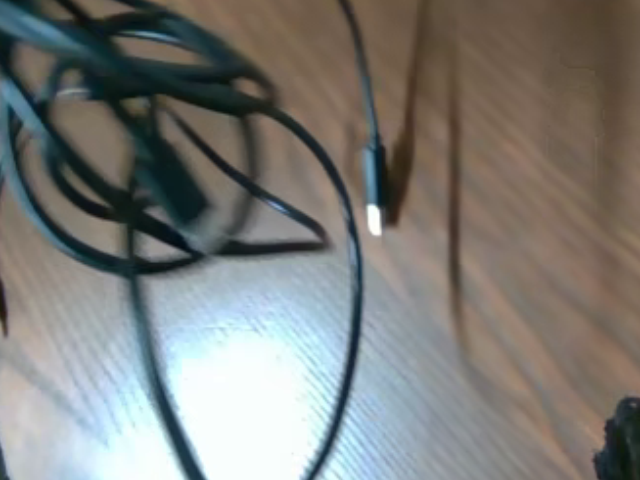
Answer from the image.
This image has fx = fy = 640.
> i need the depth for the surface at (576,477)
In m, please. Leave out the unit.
0.272
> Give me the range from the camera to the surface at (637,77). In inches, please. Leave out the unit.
11.0
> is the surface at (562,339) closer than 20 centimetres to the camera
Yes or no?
No
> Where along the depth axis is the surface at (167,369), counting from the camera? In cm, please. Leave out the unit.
34.4
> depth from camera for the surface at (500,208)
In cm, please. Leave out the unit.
29.3
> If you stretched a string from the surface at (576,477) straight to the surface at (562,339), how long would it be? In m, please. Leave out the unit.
0.057
